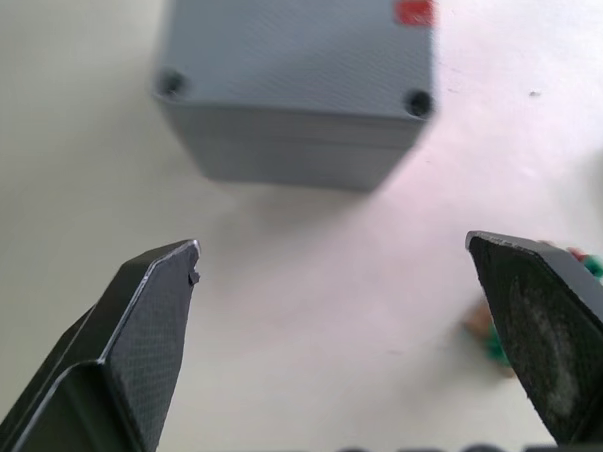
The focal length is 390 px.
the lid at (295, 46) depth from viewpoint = 100 mm.
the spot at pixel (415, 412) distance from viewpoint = 132 mm.
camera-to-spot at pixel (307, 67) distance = 99 mm.
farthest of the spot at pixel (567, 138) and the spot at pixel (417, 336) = The spot at pixel (567, 138).
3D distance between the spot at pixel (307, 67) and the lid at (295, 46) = 7 mm.
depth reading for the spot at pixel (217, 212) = 145 mm.
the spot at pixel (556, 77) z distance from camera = 167 mm.
